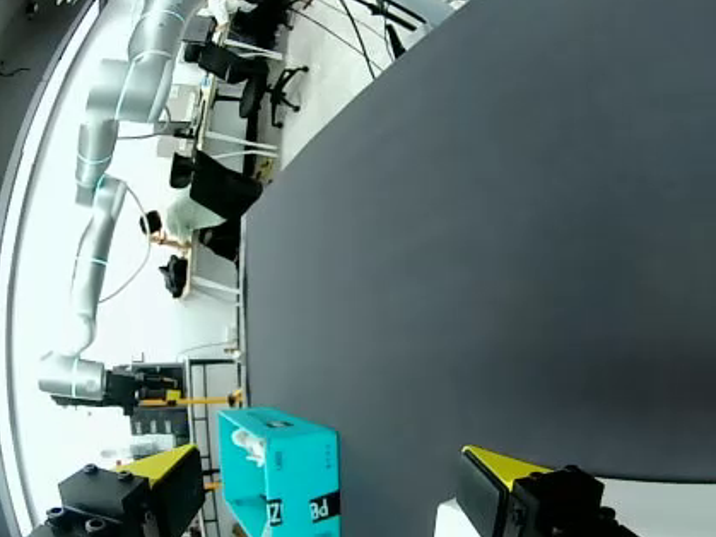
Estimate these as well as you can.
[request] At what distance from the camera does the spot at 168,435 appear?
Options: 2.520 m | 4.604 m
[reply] 2.520 m
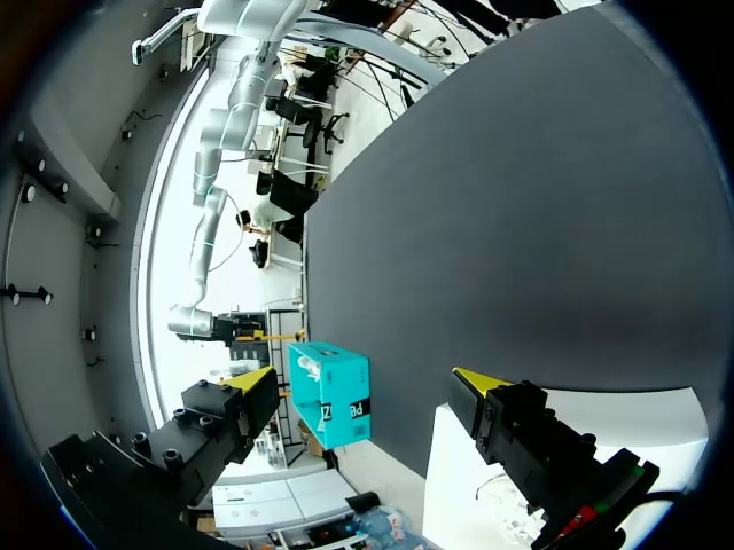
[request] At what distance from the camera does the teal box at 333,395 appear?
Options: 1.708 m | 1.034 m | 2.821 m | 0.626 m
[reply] 0.626 m
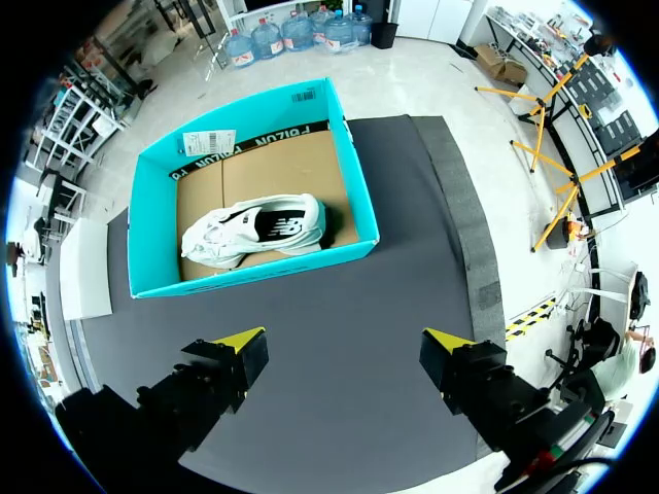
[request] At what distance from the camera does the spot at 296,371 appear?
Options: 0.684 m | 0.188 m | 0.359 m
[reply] 0.359 m
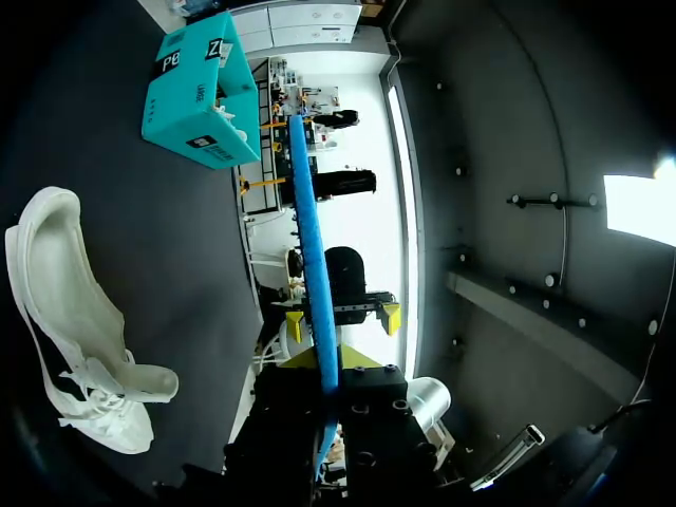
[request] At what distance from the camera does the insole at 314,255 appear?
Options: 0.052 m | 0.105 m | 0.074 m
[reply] 0.074 m
